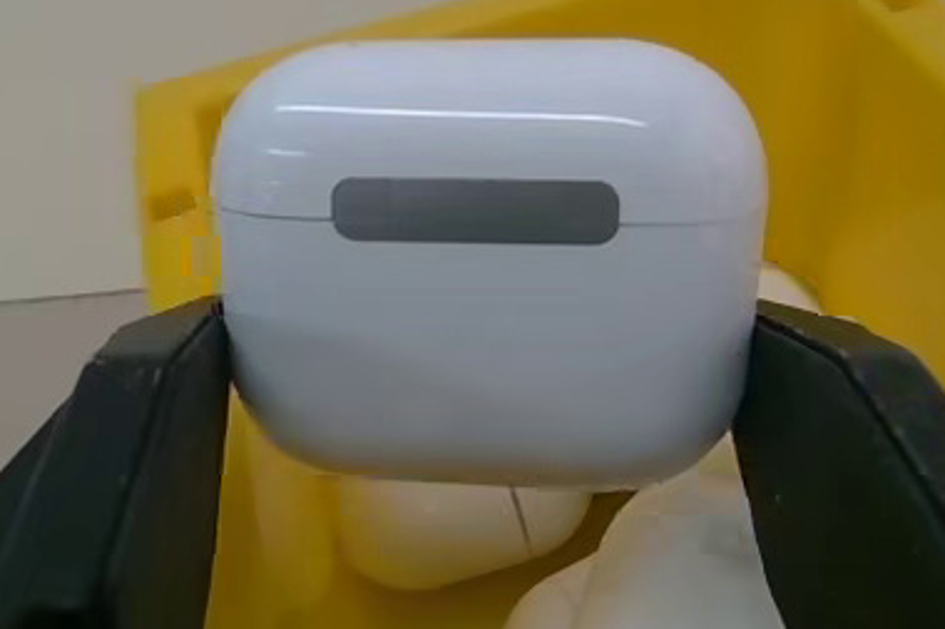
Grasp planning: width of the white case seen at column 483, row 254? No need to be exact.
5 centimeters
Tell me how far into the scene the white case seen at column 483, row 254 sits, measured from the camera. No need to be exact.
9 centimeters
